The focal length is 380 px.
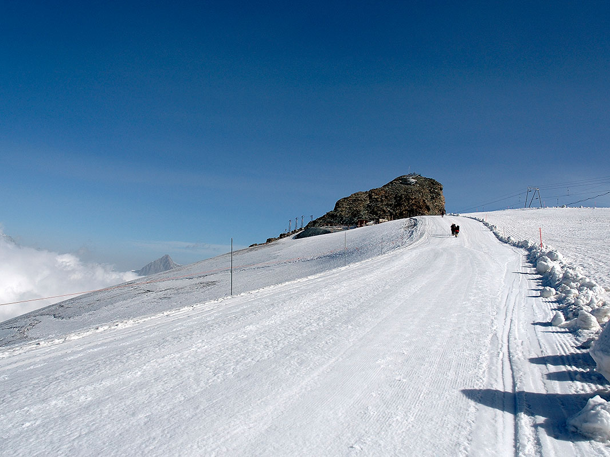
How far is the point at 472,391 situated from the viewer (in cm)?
431

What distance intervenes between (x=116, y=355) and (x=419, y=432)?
4270 millimetres

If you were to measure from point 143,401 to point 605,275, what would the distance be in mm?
14468

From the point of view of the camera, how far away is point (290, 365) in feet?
16.5

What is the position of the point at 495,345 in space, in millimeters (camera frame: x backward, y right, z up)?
(-5952, 2946, -1825)

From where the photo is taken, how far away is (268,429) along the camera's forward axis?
3449 mm

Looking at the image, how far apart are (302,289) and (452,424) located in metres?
7.52

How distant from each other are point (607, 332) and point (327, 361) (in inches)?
126

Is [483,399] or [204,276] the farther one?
[204,276]

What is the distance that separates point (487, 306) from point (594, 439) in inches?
228

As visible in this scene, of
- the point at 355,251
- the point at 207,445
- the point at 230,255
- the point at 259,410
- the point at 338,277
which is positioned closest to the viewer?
the point at 207,445

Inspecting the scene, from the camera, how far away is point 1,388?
4.42 m

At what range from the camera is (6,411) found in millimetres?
3806

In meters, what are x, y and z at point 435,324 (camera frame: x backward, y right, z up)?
(-7.13, 2.42, -1.80)

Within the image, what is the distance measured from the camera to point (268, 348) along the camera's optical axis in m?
5.75

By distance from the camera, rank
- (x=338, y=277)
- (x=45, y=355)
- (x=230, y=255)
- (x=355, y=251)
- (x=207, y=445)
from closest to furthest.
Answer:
(x=207, y=445)
(x=45, y=355)
(x=338, y=277)
(x=355, y=251)
(x=230, y=255)

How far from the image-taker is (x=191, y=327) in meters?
6.97

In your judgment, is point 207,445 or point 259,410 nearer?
point 207,445

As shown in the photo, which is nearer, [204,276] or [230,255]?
[204,276]

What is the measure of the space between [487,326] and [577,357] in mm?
1787

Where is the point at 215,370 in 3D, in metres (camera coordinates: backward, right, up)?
(-4.83, -1.13, -1.81)

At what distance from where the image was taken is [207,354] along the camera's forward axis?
214 inches

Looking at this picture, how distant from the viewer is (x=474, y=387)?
442 centimetres
